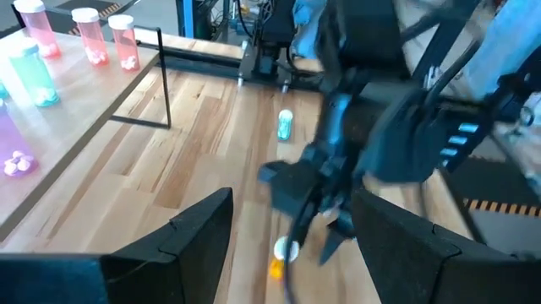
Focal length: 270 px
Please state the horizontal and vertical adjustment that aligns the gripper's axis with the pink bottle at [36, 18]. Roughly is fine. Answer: Go 29 centimetres left and 10 centimetres up.
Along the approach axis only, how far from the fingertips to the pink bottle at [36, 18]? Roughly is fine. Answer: Roughly 26 centimetres ahead of the tips.
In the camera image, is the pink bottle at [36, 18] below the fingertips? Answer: No.
